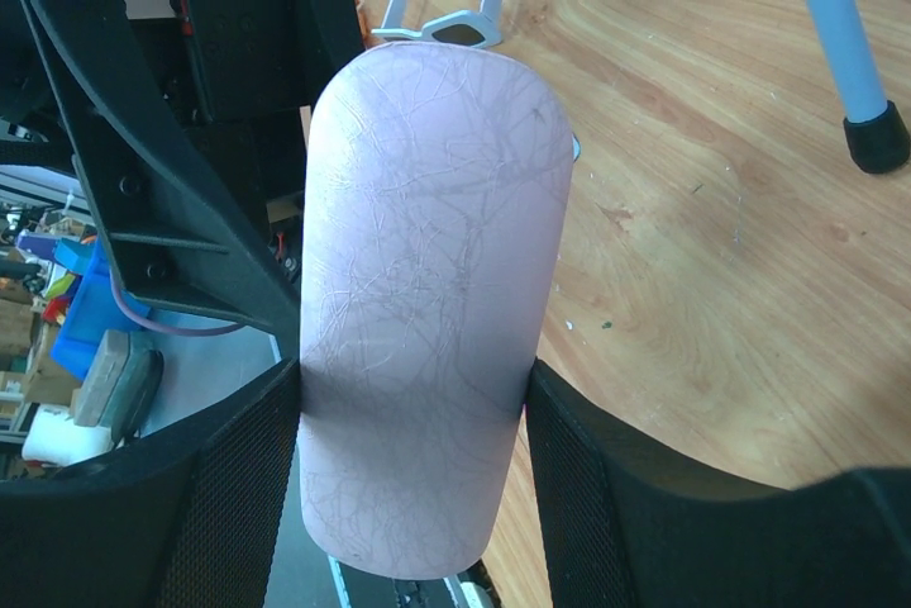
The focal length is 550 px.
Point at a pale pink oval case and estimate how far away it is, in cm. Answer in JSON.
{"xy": [442, 158], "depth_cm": 11.0}
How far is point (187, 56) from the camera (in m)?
0.188
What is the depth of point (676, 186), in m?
0.301
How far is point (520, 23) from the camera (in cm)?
42.8
